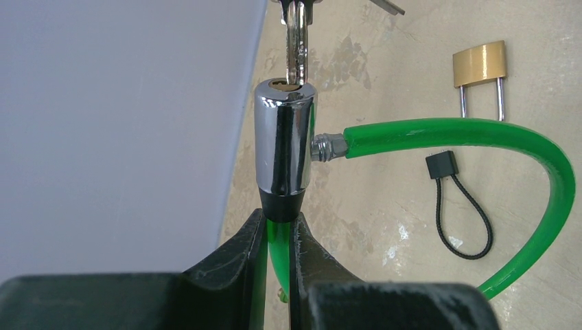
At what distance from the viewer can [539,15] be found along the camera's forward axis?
33.8 cm

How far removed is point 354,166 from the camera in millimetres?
496

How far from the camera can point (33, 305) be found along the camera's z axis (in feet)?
0.102

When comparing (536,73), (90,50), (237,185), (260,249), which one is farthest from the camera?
(237,185)

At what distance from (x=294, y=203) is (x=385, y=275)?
384 mm

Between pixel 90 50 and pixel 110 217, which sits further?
pixel 110 217

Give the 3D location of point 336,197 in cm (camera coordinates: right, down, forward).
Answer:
(7.2, 5.2, 51.6)

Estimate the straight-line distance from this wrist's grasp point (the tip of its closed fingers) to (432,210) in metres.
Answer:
0.323

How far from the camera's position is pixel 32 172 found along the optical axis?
20.18 inches

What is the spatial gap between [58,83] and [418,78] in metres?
0.599

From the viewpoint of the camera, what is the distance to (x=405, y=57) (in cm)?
44.7

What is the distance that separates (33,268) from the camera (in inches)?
21.51

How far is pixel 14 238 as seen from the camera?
518 millimetres

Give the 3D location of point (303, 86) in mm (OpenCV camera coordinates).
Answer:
(2, -27, 99)

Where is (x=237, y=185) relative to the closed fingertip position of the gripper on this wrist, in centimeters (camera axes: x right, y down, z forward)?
(-13.5, 1.9, 58.0)

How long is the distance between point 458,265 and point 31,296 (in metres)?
0.434

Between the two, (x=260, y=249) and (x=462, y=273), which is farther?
(x=462, y=273)

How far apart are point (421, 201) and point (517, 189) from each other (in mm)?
113

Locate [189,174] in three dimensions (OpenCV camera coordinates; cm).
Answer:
(-25.7, 1.8, 70.9)

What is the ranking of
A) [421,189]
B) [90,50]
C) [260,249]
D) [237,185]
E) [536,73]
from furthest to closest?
[237,185]
[90,50]
[421,189]
[536,73]
[260,249]

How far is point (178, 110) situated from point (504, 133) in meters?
0.646

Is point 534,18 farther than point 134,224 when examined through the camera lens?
No

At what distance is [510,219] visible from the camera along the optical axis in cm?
34.1

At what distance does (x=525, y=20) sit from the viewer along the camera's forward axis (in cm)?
34.7

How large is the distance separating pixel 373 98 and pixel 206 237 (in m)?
0.559

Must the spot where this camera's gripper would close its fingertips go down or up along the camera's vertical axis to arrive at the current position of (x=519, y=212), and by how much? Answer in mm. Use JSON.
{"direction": "down", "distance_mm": 28}

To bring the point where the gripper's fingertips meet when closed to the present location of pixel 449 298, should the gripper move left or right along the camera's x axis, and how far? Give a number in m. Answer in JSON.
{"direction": "right", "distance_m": 0.025}
